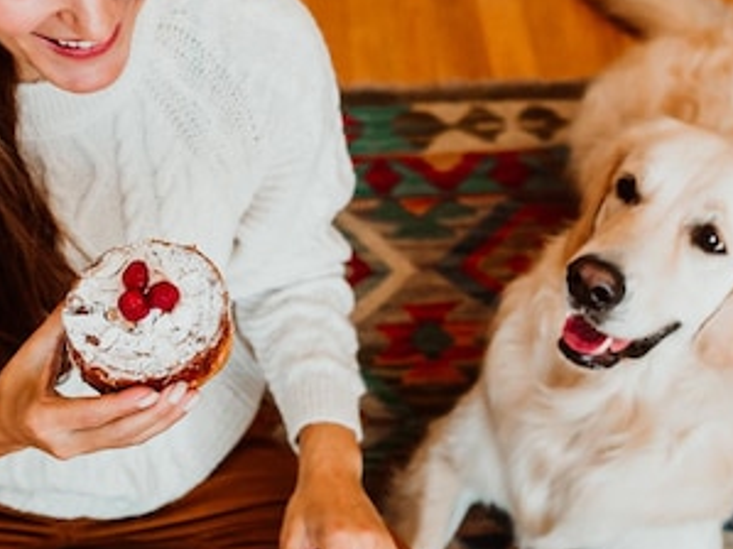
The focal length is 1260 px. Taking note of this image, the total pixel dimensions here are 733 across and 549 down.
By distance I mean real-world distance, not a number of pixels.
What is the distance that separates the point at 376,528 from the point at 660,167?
1.62ft

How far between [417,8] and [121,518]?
1.37m

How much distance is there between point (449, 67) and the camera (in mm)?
2277

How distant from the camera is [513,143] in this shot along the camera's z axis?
2.14 m

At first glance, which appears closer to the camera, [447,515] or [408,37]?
[447,515]

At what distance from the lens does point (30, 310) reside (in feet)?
3.77

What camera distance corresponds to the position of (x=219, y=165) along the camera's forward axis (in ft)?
3.87

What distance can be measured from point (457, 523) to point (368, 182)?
65cm

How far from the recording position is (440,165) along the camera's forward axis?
2.08 meters

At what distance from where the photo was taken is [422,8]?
240 centimetres

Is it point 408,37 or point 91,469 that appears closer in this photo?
point 91,469

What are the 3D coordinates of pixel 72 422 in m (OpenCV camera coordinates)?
(-0.22, 0.11, 0.93)

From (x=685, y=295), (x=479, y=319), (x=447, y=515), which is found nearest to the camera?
(x=685, y=295)

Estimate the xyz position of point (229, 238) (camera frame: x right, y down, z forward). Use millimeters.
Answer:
(-135, -35, 1234)

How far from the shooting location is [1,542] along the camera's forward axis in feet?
4.21

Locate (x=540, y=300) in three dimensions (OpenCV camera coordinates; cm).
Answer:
(21, 3, 149)

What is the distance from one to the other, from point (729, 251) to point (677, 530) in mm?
354

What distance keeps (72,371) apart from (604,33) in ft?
5.25

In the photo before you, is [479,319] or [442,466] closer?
[442,466]

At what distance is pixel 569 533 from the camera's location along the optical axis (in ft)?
4.91

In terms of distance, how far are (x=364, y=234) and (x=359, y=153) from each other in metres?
0.18

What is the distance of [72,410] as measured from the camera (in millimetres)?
926

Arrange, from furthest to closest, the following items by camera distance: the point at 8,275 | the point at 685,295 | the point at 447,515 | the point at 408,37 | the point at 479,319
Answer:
the point at 408,37 > the point at 479,319 > the point at 447,515 > the point at 685,295 > the point at 8,275
